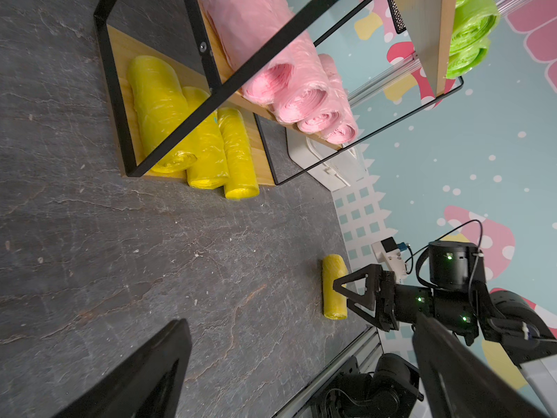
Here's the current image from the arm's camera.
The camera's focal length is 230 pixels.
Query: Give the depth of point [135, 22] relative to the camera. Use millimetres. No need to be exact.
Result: 365 mm
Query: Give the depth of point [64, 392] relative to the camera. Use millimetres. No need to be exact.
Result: 195 mm
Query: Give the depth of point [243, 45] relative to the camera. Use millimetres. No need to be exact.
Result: 178 mm
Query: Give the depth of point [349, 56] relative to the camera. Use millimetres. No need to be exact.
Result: 696 mm
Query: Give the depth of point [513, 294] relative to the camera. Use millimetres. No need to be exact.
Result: 317 mm
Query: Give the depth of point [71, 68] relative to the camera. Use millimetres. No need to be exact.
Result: 274 mm
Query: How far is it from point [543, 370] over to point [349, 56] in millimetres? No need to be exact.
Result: 774 mm
